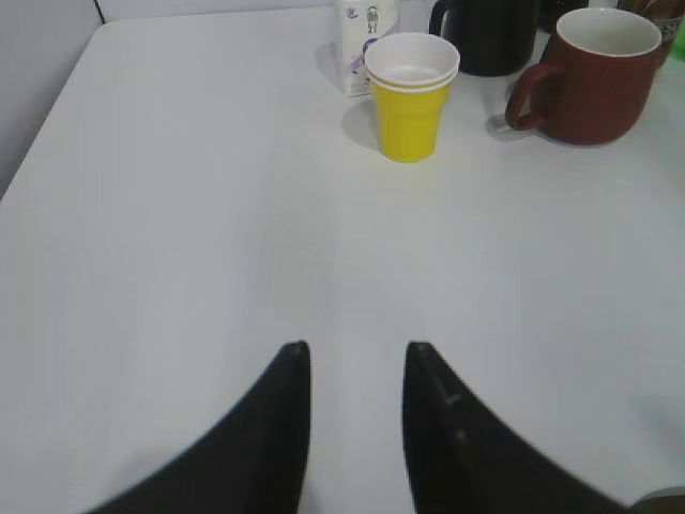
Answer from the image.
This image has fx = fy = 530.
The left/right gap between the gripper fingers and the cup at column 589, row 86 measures 18.3 cm to the right.
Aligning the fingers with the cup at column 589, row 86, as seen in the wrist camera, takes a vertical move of 3.9 cm up.
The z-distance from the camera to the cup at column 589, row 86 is 40.5 cm.
